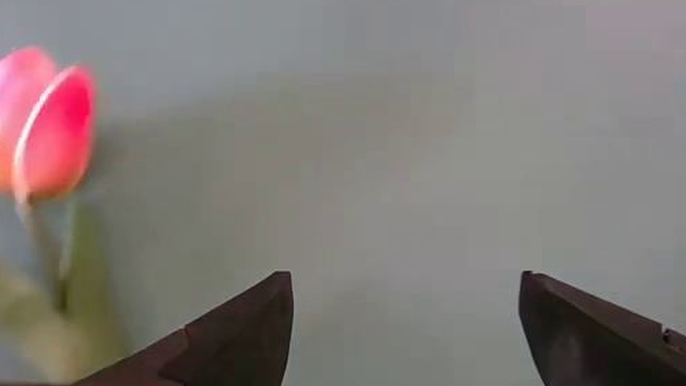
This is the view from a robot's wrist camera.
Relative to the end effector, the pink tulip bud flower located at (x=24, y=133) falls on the left.
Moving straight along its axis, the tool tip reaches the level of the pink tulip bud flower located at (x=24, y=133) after 3.8 cm.
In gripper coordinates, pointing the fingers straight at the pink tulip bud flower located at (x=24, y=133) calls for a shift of 11.6 cm to the left and 3.2 cm up.
